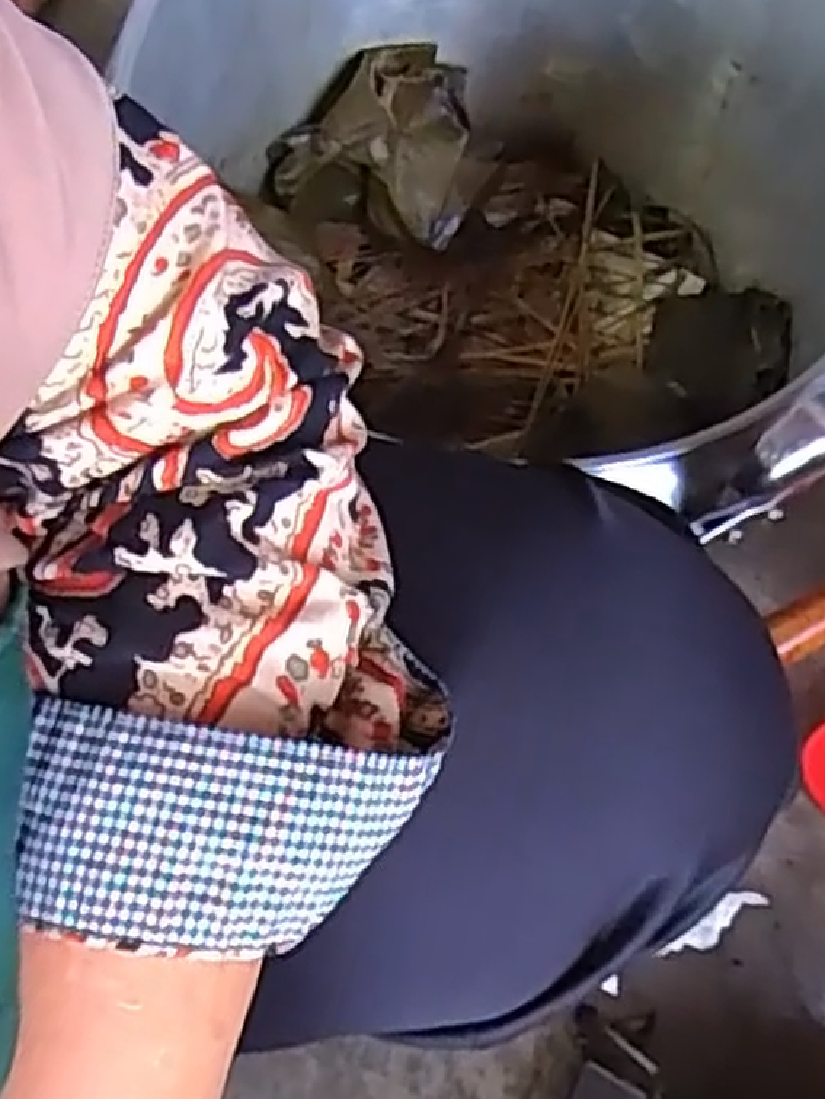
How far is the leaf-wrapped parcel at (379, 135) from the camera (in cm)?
73.5
